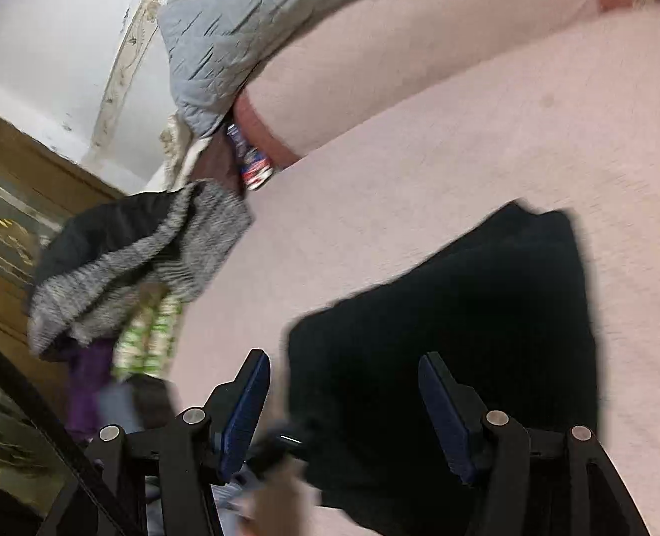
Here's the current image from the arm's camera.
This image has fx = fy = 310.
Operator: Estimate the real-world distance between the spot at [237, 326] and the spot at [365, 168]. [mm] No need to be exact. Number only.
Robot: 284
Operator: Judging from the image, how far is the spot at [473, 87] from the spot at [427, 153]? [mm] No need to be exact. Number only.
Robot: 127
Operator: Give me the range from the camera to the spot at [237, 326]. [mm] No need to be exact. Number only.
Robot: 429
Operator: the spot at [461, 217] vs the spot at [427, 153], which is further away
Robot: spot at [427, 153]
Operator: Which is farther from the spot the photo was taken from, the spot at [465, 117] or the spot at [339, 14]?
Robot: spot at [339, 14]
